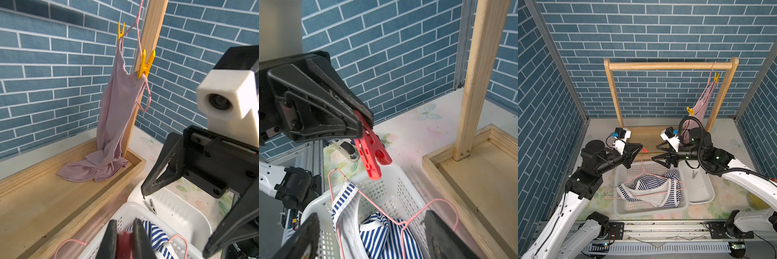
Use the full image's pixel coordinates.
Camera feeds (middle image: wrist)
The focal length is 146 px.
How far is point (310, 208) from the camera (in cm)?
35.2
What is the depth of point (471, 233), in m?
0.314
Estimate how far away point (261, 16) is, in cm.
9.7
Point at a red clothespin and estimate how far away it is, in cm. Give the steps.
Position in the image: (370, 150)
Opposite edges: (357, 148), (379, 138)
Size in pixels = √((379 - 357)² + (148 - 138)²) = 24 px
Physical size ≈ 1.9 cm
Distance from the camera = focal length · physical size / size in pixels = 146 · 1.9 / 24 = 11.6 cm
